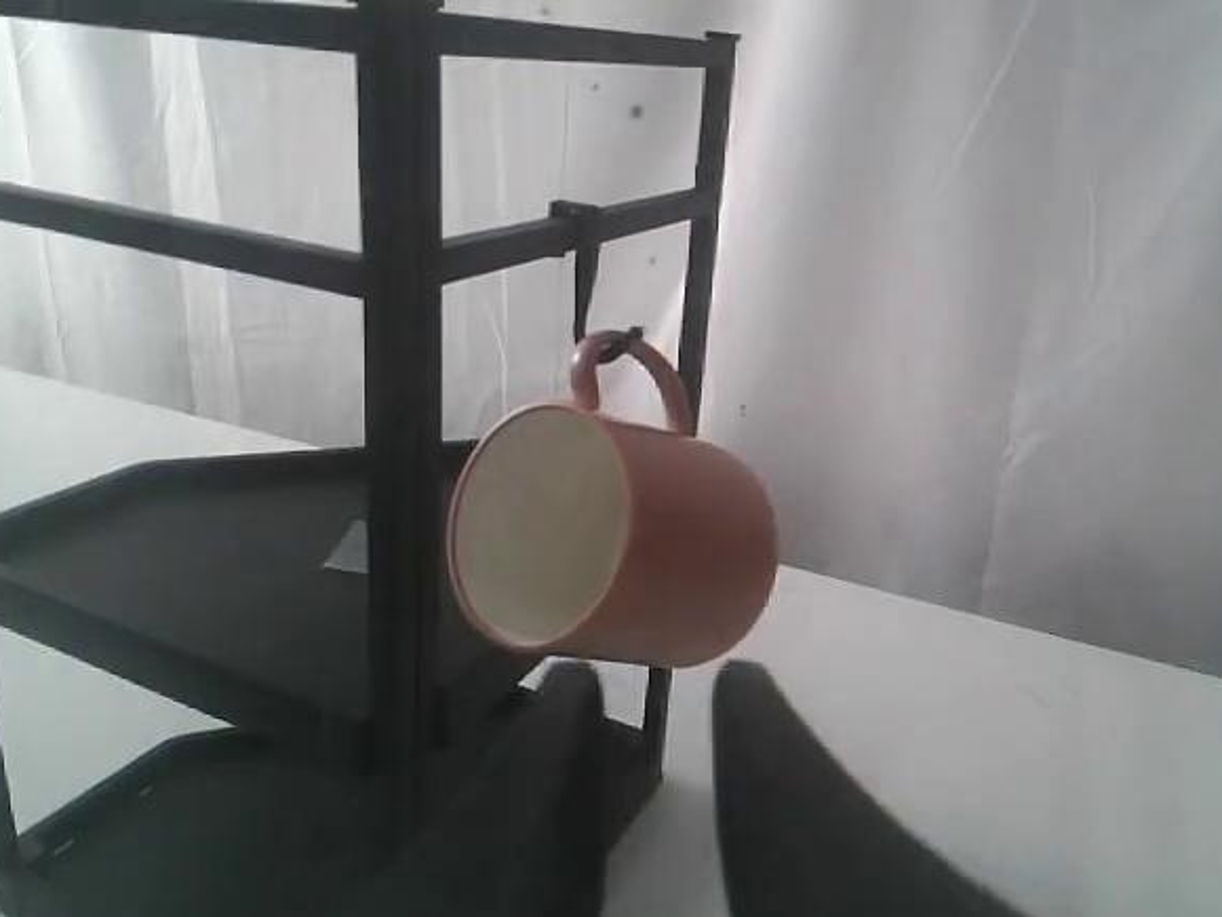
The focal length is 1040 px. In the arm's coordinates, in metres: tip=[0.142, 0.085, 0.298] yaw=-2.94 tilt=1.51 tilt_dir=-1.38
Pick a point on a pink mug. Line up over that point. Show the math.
Pink mug: pixel (622, 534)
Spot straight below the gripper: below the picture
Gap right in the picture ≈ 0.004 m
Gap up in the picture ≈ 0.189 m
Picture right, in the arm's axes = (cos(yaw), sin(yaw)) = (cos(-2.94), sin(-2.94)) = (-0.980, -0.200)
Picture up, in the arm's axes = (-sin(yaw), cos(yaw)) = (0.200, -0.980)
Move = gap right × picture right + gap up × picture up = 0.004 × (-0.980, -0.200) + 0.189 × (0.200, -0.980) = (0.034, -0.186) m
Goal = tip + move = (0.142, 0.085) + (0.034, -0.186) = (0.176, -0.101) m
Length of the move = √(0.034² + (-0.186)²) = 0.189 m
Lined up already (within 0.02 m)? 0.189 ≥ 0.02, so no
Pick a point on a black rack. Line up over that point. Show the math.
Black rack: pixel (405, 420)
Spot straight below the gripper: below the picture
Gap right in the picture ≈ -0.061 m
Gap up in the picture ≈ 0.178 m
Picture right, in the arm's axes = (cos(yaw), sin(yaw)) = (cos(-2.94), sin(-2.94)) = (-0.980, -0.200)
Picture up, in the arm's axes = (-sin(yaw), cos(yaw)) = (0.200, -0.980)
Move = gap right × picture right + gap up × picture up = -0.061 × (-0.980, -0.200) + 0.178 × (0.200, -0.980) = (0.095, -0.162) m
Goal = tip + move = (0.142, 0.085) + (0.095, -0.162) = (0.237, -0.077) m
Length of the move = √(0.095² + (-0.162)²) = 0.188 m
Lined up already (within 0.02 m)? 0.188 ≥ 0.02, so no
